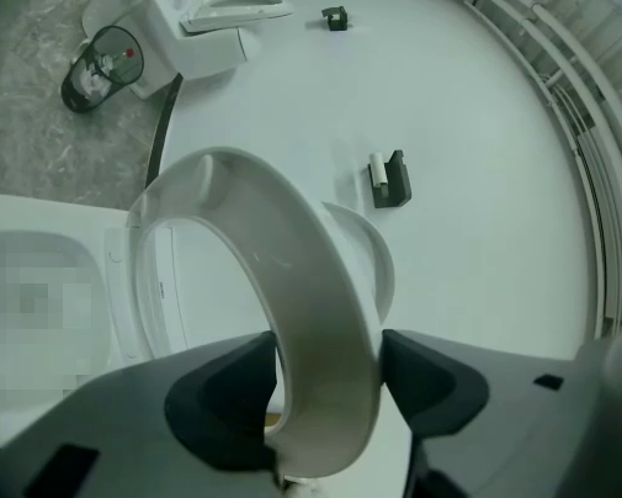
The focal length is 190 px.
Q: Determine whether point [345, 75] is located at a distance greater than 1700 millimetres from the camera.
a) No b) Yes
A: a)
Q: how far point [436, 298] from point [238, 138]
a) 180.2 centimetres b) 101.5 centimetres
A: b)
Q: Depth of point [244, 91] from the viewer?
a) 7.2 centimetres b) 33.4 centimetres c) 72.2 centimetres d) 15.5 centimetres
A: c)
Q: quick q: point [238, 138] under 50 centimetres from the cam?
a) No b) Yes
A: a)
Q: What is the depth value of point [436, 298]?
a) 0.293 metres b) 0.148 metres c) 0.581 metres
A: c)
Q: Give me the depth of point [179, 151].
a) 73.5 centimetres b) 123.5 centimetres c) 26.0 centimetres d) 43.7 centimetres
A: a)
